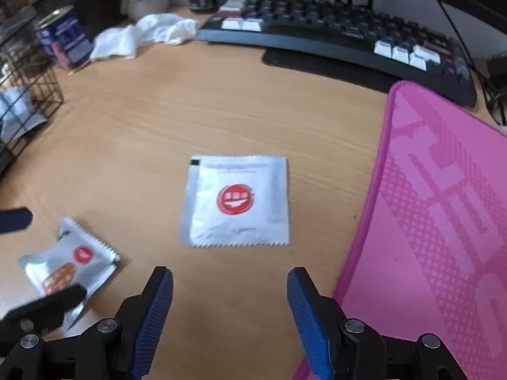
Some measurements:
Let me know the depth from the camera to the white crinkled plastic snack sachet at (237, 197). 16.0 centimeters
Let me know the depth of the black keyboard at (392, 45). 19.6 centimeters
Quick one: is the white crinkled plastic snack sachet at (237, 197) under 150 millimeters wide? yep
